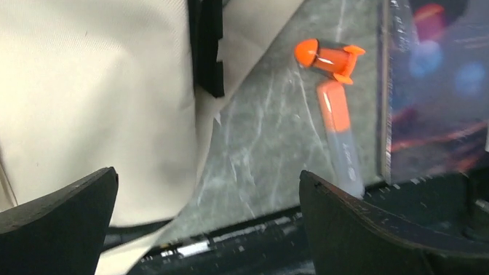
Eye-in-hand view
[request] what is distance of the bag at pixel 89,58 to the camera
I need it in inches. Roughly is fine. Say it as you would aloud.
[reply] seven inches
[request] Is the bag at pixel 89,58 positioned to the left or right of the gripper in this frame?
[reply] left
